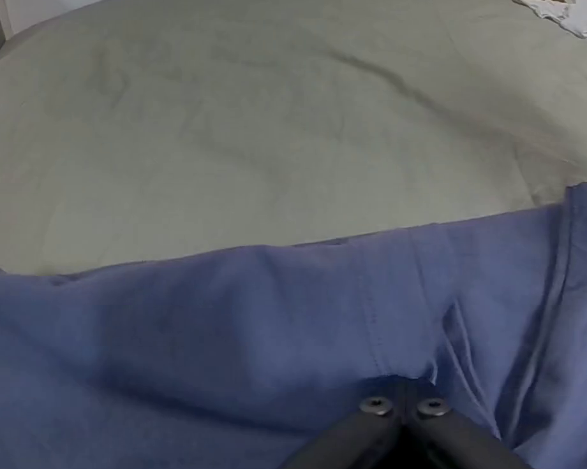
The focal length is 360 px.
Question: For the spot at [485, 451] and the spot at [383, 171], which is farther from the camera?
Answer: Looks like the spot at [383, 171].

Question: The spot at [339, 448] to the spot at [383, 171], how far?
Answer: Estimated: 15.3 centimeters.

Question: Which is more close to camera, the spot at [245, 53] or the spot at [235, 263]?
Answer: The spot at [235, 263] is nearer the lens.

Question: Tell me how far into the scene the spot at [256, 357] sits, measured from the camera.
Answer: Somewhere near 12.0 centimeters.

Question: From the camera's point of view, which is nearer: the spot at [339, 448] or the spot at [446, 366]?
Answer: The spot at [339, 448].

